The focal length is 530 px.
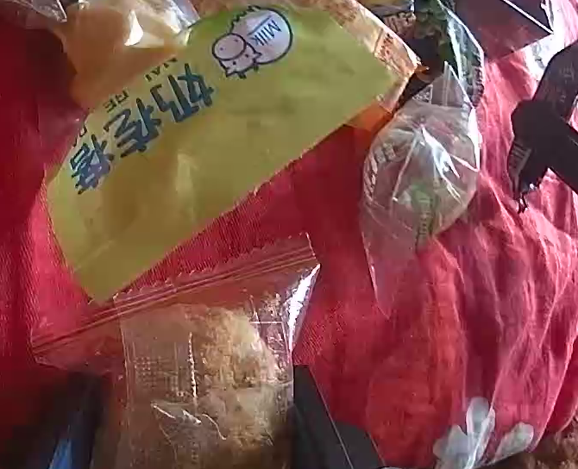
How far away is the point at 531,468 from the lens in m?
0.294

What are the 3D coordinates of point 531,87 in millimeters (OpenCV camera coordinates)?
(144, -84, 280)

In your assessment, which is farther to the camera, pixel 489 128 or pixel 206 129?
pixel 489 128

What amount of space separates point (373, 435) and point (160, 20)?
13.8cm

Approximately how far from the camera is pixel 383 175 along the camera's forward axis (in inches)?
5.81

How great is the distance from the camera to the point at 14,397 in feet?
0.337

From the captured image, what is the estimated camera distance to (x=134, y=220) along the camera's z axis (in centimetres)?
10.2

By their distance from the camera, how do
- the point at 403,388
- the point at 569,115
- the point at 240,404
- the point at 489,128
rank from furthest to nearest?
the point at 489,128, the point at 569,115, the point at 403,388, the point at 240,404

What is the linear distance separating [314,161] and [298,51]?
0.062 meters

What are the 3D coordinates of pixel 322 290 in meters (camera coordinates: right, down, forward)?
(0.010, 0.017, 0.159)

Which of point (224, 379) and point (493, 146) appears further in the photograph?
point (493, 146)

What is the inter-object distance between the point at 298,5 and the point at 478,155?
0.073 metres

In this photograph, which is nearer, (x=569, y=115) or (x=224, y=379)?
(x=224, y=379)

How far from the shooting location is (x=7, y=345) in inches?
4.08

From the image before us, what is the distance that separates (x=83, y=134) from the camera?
0.111m

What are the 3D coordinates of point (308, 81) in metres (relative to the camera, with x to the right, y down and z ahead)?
(0.005, -0.031, 0.106)

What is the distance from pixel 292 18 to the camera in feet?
0.366

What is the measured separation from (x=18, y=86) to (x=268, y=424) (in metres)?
0.098

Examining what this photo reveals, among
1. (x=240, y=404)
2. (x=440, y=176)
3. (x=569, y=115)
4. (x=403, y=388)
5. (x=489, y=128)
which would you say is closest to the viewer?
(x=240, y=404)

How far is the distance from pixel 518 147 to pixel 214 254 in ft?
0.464

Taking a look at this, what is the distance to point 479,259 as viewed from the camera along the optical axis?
217 millimetres

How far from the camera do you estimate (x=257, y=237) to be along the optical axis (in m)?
0.150

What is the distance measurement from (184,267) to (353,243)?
59 mm
